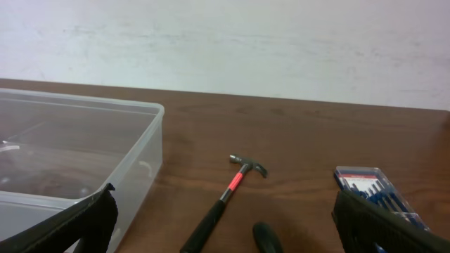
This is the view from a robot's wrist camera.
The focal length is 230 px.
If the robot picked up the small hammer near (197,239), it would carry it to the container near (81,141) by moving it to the left in the frame.
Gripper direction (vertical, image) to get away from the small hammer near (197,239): up.
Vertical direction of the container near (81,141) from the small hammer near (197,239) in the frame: up
